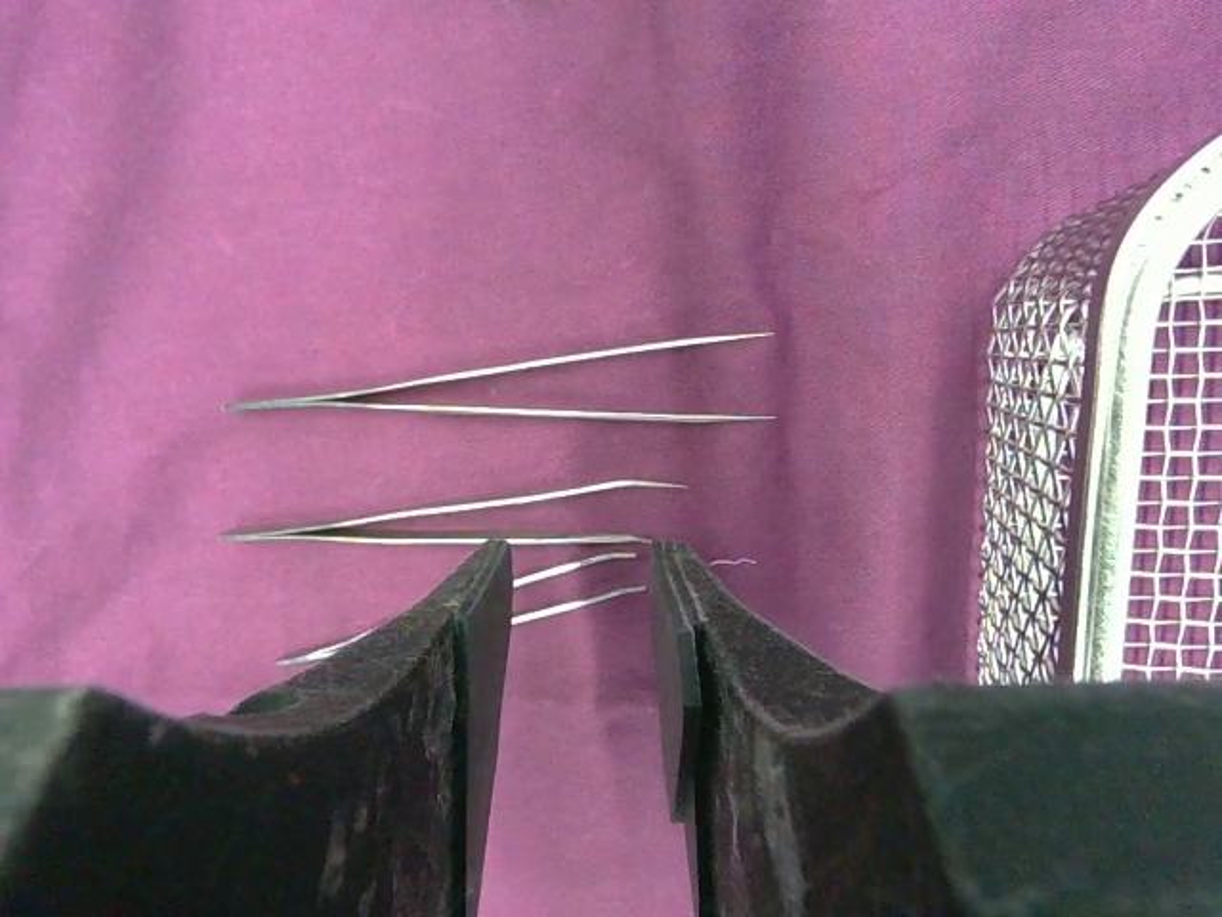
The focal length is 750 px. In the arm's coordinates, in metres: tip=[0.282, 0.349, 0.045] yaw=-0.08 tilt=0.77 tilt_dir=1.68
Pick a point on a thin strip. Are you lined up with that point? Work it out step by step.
Thin strip: pixel (711, 339)
Where the gripper would land, going straight down: (603, 526)
Gap right in the image ≈ 0.025 m
Gap up in the image ≈ 0.043 m
Image right, in the arm's axes = (cos(yaw), sin(yaw)) = (cos(-0.08), sin(-0.08)) = (0.997, -0.080)
Image up, in the arm's axes = (-sin(yaw), cos(yaw)) = (0.080, 0.997)
Move = gap right × image right + gap up × image up = 0.025 × (0.997, -0.080) + 0.043 × (0.080, 0.997) = (0.028, 0.041) m
New position = tip + move = (0.282, 0.349) + (0.028, 0.041) = (0.310, 0.390) m
Distance to move = √(0.028² + 0.041²) = 0.050 m
Lined up (within 0.02 m)? 0.050 ≥ 0.02, so no
